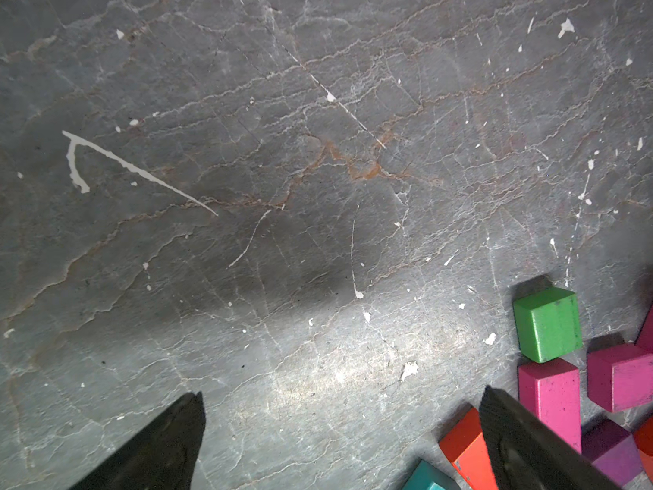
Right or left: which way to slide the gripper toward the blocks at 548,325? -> right
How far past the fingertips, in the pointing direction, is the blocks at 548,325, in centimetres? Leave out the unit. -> 6.2
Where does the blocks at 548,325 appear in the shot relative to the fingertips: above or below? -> above
